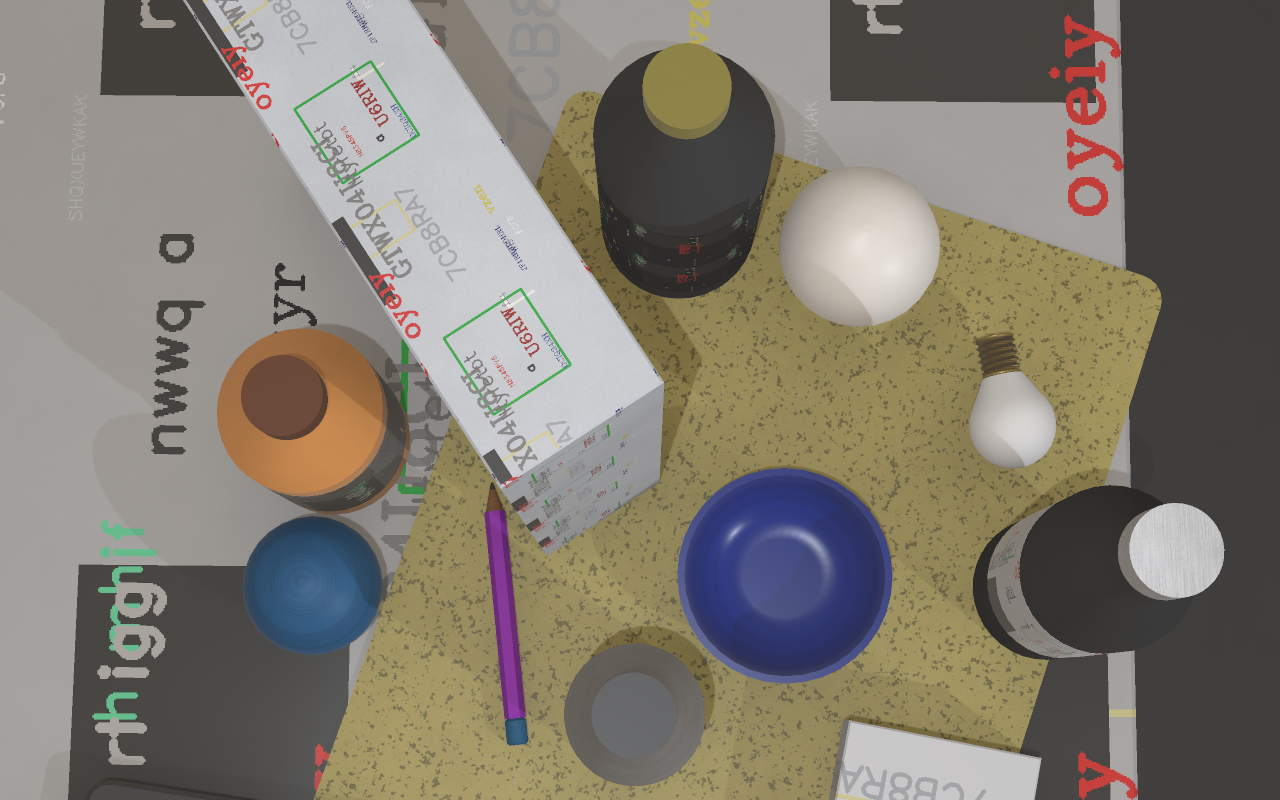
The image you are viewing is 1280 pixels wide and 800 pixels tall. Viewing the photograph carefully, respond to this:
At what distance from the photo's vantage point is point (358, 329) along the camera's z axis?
36.42 inches

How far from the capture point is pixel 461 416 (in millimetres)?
625

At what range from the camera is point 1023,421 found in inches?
34.67

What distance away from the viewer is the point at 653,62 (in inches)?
28.49

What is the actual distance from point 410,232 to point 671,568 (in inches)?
12.29

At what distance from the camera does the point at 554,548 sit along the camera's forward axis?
89.8cm

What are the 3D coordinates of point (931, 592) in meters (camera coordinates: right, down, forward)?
(0.123, 0.081, 0.907)

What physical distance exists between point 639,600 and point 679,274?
141 mm

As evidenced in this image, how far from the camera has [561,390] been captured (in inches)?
24.64

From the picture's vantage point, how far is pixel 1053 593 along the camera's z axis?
0.76 m

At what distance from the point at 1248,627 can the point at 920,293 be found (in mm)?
921

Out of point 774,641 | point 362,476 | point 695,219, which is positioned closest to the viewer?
point 695,219

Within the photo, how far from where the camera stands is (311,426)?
2.586 ft

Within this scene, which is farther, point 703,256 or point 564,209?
point 564,209

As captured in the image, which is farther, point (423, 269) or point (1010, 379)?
point (1010, 379)

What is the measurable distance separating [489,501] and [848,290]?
0.18 m

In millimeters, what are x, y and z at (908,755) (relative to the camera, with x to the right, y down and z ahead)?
(109, 144, 869)
